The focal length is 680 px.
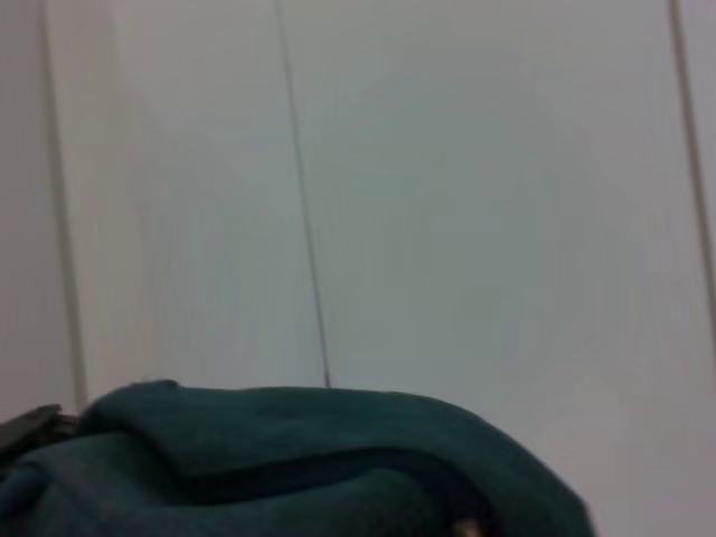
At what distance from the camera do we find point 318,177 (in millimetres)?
685

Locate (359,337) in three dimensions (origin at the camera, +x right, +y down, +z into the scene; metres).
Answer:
(-0.006, 0.065, 0.659)

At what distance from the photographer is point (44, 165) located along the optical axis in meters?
1.27

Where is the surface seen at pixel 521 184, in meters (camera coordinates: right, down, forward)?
(0.118, -0.066, 0.512)

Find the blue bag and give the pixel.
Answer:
[281,459]

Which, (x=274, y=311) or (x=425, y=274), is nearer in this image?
(x=425, y=274)

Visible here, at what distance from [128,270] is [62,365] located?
341 mm

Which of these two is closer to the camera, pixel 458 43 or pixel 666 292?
pixel 666 292

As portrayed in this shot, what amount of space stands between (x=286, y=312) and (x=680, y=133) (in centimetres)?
44.4

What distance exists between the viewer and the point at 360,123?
24.94 inches

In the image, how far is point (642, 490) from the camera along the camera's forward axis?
462 millimetres

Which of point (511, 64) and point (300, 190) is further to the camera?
point (300, 190)

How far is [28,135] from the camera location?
49.71 inches

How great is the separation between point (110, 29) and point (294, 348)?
59.6cm

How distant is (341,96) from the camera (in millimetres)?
650

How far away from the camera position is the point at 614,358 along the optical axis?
18.51 inches

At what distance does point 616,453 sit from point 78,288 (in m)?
1.06

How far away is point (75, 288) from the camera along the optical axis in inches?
50.03
